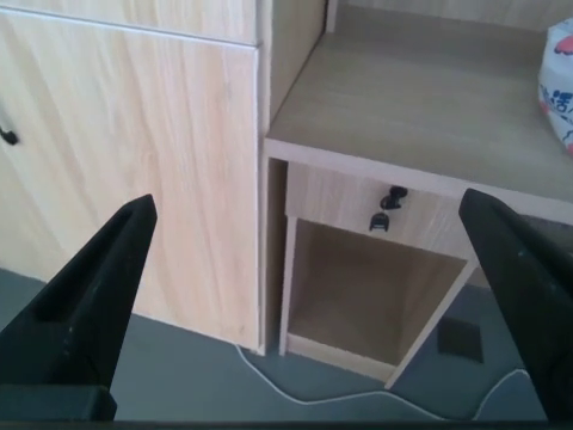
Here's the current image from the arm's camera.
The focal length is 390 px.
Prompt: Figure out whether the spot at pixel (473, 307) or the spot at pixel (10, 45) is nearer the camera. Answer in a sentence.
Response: The nearer to the camera, of the spot at pixel (10, 45) and the spot at pixel (473, 307), is the spot at pixel (10, 45).

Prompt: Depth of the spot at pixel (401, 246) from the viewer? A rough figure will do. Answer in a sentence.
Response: Relative to the camera, the spot at pixel (401, 246) sits at a depth of 1073 mm.

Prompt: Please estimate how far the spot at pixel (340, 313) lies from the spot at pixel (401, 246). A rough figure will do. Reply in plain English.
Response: Straight-line distance, the spot at pixel (340, 313) to the spot at pixel (401, 246): 269 mm.

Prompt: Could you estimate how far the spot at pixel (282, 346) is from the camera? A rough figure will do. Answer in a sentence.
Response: The estimated depth of the spot at pixel (282, 346) from the camera is 943 mm.

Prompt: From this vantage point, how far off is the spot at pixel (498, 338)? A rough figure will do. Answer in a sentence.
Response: In this image, the depth of the spot at pixel (498, 338) is roughly 1046 mm.

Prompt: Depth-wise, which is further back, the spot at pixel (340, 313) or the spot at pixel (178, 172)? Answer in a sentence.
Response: Between the spot at pixel (340, 313) and the spot at pixel (178, 172), the more distant from the lens is the spot at pixel (340, 313).

